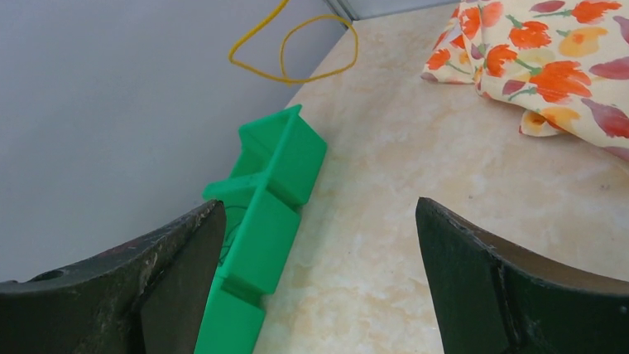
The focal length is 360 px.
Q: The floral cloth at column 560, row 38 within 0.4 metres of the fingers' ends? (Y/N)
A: Y.
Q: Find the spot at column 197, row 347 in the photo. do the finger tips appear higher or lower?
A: Higher.
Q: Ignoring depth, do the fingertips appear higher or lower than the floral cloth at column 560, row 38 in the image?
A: Lower.
